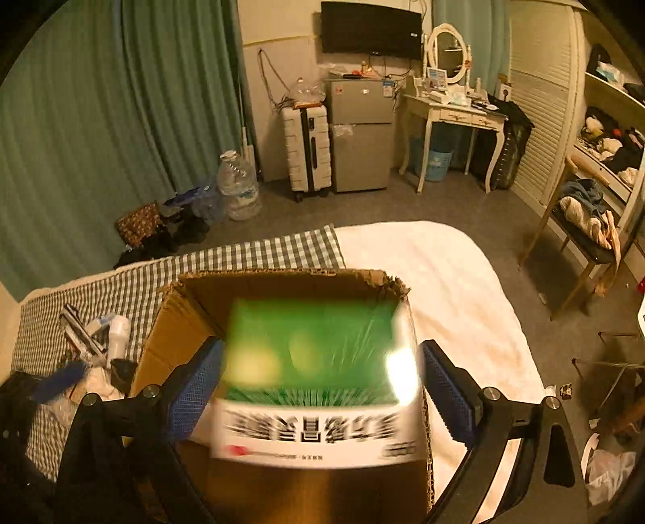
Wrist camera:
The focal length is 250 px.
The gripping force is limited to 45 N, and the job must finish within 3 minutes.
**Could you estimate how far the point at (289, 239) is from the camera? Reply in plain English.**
The distance between the lens and the point at (289, 239) is 45 centimetres.

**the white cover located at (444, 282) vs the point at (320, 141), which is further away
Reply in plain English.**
Of the two, the white cover located at (444, 282) and the point at (320, 141), the farther is the point at (320, 141).

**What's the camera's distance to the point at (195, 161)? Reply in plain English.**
The scene depth at the point at (195, 161) is 171 centimetres.

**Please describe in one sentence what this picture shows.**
The picture shows a bedroom seen from above a bed, with a gripper in the foreground and a television, a dressing table, a chair and various belongings around the room.

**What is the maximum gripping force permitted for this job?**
45 N

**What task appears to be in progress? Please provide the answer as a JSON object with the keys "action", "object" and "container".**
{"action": "moving into or out of a container", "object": "green and white package", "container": "open cardboard box"}

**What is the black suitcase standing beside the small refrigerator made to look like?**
The suitcase is white, not black.

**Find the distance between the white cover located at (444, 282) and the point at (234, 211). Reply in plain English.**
From the white cover located at (444, 282) to the point at (234, 211) it is 140 centimetres.

